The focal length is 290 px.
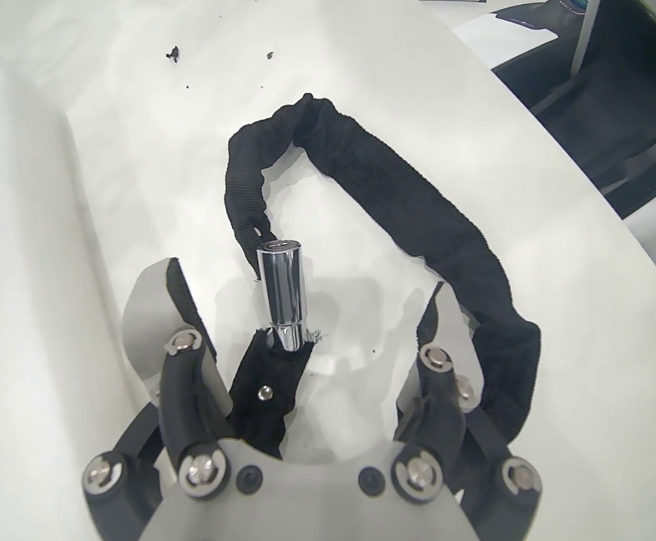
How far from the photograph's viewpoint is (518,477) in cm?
6.8

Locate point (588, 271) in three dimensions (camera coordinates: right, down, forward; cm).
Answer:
(14.5, 0.0, 15.9)

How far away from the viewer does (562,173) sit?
0.576 ft

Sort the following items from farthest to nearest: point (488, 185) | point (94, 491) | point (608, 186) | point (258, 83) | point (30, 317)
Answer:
point (608, 186)
point (258, 83)
point (488, 185)
point (30, 317)
point (94, 491)

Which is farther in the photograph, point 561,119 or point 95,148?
point 561,119

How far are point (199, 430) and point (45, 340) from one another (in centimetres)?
10.8

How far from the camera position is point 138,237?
17.1cm

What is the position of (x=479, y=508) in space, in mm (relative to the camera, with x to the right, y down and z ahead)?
(36, 56, 64)

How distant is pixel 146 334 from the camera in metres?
0.08

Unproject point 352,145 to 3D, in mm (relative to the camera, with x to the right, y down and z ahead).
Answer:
(13, -67, 156)

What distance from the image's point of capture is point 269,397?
12.8 cm

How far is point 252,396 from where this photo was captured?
12.7 centimetres

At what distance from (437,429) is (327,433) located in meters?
0.09

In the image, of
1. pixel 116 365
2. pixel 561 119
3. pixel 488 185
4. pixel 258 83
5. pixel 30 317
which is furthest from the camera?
pixel 561 119

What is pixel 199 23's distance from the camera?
22.0 cm

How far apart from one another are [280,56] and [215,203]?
126mm

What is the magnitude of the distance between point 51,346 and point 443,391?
16.0cm

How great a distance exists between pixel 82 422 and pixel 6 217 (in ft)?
0.38

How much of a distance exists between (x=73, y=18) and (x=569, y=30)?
74.0 centimetres

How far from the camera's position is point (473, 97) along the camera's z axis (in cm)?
19.3

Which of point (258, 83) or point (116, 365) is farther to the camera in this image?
point (258, 83)

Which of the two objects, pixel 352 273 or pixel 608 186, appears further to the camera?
pixel 608 186

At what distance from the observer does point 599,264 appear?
16.0 cm
